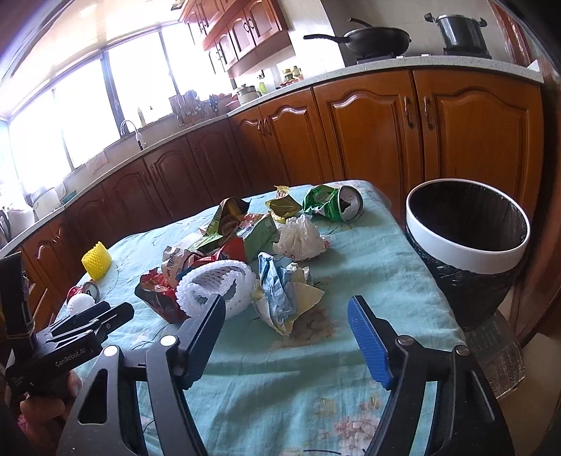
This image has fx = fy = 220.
Operator: Depth of the crushed green can near (332,204) minus depth of the white tissue wad near (302,237) in centimetres?
Robot: 4.4
Operator: Depth of the white-rimmed trash bin near (465,253) minus depth of point (437,336) in centimetres?
Robot: 3.2
Operator: Depth of point (171,301) minus depth of point (290,344) in centimetres?
Robot: 4.5
Operator: Depth of point (195,89) minus depth of point (366,294) in centimetres?
Robot: 141.3
